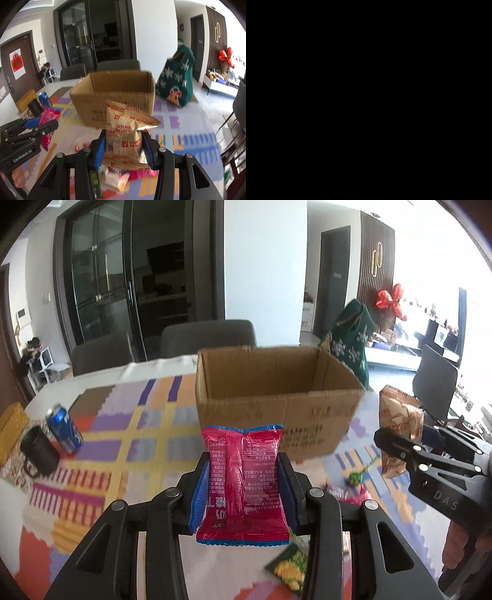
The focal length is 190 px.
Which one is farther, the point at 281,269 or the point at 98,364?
the point at 281,269

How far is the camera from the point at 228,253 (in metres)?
0.96

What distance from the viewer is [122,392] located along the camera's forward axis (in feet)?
1.58

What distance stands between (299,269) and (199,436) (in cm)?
137.9

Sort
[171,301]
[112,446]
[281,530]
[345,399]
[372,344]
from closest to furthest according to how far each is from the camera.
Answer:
[281,530] < [345,399] < [112,446] < [372,344] < [171,301]

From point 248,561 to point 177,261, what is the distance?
384.1cm

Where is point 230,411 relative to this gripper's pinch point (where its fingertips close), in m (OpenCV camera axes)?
(-0.014, -0.032, 0.082)

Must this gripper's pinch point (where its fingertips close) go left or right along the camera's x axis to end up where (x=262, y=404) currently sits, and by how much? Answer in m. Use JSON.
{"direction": "right", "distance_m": 0.021}

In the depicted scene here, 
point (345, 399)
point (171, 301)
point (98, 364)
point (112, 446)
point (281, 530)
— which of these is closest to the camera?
point (281, 530)

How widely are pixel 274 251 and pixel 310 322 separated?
2.56m

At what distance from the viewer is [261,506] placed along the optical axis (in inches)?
3.69

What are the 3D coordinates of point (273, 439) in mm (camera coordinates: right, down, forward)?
(18, 19, 115)

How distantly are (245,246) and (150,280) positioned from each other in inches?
108.71

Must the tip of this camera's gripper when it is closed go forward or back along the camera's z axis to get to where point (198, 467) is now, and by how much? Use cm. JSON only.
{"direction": "back", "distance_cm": 3.3}

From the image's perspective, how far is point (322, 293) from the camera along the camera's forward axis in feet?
9.20

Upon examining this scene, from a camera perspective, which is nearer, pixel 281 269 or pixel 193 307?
pixel 281 269

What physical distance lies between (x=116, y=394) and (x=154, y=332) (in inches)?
121.67

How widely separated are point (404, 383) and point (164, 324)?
400.5 centimetres

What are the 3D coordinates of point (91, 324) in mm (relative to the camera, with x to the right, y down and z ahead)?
(-1400, -785, 1180)

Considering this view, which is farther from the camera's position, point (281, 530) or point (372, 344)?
point (372, 344)

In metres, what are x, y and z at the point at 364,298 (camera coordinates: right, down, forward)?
(1.595, -1.467, 1.812)

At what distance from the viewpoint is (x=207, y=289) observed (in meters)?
1.27

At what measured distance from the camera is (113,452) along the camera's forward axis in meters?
0.32

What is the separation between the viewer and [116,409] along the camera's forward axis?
1.381ft

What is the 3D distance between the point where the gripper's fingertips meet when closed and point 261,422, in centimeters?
10.5

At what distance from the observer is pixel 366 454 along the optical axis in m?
0.32

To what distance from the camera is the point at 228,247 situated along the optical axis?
3.039ft
